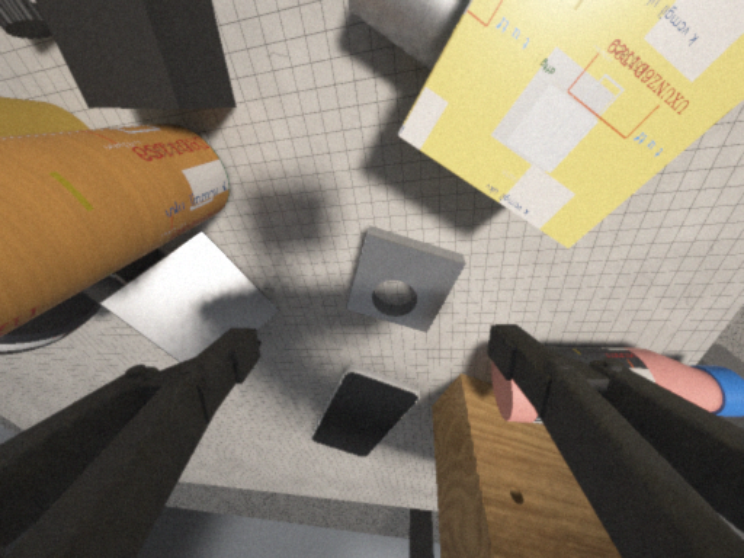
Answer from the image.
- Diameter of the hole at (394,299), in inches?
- 1.2 in
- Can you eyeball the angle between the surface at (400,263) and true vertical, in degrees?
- 90°
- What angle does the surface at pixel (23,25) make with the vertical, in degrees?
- 1°
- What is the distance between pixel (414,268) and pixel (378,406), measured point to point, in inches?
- 6.5 in
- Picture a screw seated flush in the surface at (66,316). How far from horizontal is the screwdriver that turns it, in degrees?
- 0°
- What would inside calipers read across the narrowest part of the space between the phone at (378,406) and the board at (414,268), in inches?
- 2.8 in
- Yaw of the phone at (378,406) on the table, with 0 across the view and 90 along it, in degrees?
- 69°
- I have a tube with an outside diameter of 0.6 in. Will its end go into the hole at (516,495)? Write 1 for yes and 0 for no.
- 0
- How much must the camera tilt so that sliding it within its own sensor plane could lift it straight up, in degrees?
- 56°
